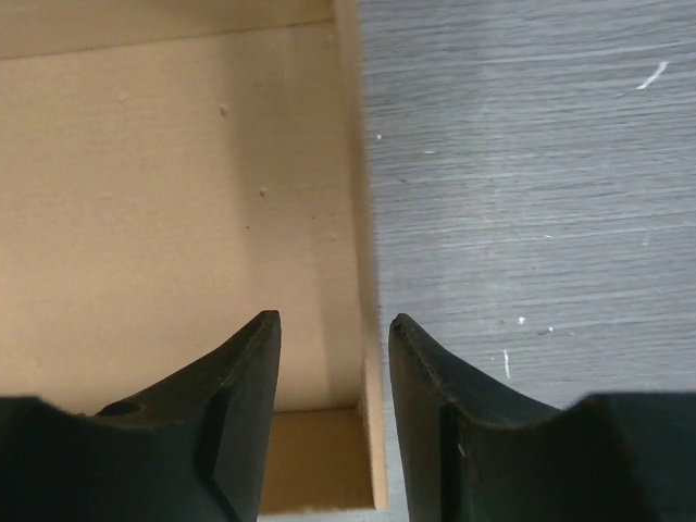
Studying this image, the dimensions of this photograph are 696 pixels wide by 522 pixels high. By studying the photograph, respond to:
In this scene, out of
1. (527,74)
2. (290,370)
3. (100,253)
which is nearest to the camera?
(527,74)

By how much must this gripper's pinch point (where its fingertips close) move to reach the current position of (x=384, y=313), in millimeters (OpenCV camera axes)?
(22, 5, 70)

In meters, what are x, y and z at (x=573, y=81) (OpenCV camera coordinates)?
(0.087, -0.069, 0.182)

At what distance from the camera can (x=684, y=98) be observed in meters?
0.184

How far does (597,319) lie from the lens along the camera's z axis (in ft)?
0.723

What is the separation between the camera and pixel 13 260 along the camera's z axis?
20.9 centimetres

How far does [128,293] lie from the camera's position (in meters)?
0.215

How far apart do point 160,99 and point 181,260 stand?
6.8 centimetres

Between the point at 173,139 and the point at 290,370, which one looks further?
the point at 290,370

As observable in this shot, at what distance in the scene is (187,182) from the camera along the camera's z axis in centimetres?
19.5

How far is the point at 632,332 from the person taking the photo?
22.3 cm

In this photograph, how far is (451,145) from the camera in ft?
0.626

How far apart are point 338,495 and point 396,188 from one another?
130 millimetres

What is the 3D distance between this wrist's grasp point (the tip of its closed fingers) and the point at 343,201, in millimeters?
67

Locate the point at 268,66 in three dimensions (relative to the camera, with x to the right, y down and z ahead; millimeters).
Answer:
(-30, -74, 179)

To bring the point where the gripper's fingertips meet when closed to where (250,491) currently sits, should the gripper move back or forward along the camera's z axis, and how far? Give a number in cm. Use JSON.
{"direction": "back", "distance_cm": 4.9}

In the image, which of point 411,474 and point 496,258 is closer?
point 411,474

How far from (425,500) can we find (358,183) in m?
0.124

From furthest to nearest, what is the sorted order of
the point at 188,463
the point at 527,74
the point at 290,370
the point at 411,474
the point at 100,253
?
1. the point at 290,370
2. the point at 100,253
3. the point at 527,74
4. the point at 411,474
5. the point at 188,463

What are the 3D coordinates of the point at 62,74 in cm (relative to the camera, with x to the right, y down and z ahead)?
(-11.0, -7.2, 17.9)

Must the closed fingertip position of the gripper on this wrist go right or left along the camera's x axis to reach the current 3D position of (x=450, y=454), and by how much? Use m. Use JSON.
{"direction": "right", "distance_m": 0.020}

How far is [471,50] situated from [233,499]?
0.552 feet

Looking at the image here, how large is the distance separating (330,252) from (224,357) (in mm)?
108

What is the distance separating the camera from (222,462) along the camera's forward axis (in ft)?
0.254

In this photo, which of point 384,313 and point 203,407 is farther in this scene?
point 384,313

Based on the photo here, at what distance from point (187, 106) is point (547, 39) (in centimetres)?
13.9

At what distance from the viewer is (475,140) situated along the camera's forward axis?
7.48 inches
